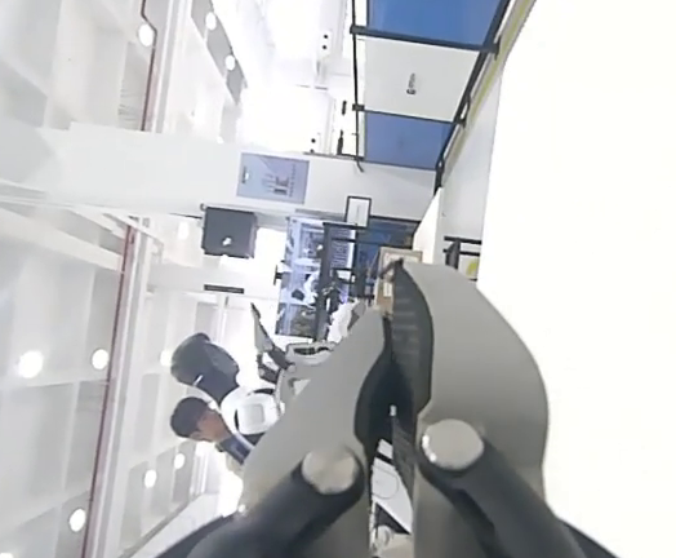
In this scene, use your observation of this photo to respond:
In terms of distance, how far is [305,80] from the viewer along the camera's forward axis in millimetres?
6498

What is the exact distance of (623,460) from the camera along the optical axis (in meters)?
0.31

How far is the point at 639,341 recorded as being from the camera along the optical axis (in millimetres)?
318

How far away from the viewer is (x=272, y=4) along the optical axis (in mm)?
6263

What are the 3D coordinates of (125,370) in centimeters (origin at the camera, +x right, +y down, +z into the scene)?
(-213.7, 98.1, 626.4)

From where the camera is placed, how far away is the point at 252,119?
6.58 metres

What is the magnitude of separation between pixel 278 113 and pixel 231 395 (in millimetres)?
4997

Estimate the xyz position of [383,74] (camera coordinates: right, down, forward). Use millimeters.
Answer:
(460, -1721, 5056)

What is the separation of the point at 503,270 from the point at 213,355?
1657 mm

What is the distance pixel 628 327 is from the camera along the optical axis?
33.4 cm

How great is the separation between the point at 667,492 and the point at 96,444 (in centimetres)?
676.1

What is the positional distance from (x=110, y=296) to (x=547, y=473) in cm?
670.0

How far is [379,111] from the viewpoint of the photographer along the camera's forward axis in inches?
225.31

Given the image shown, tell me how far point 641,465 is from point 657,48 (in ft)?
0.83

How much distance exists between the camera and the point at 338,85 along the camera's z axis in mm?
6296

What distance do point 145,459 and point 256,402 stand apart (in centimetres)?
503.2

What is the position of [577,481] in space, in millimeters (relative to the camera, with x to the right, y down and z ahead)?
(171, 142, 379)

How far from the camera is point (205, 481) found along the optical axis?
666.9 centimetres
